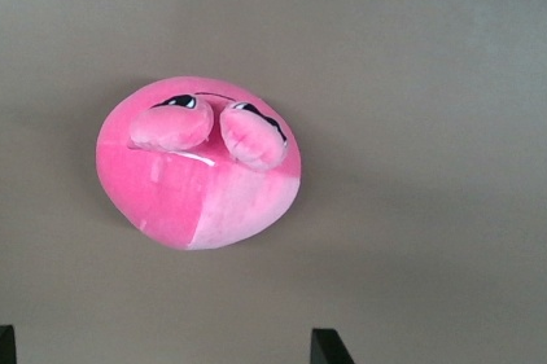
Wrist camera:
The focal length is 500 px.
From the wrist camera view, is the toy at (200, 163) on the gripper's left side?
No
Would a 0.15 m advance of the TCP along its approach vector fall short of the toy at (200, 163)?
Yes
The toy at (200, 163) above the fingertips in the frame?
Yes
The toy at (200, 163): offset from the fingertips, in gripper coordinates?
Right 0.012 m, up 0.029 m, forward 0.236 m
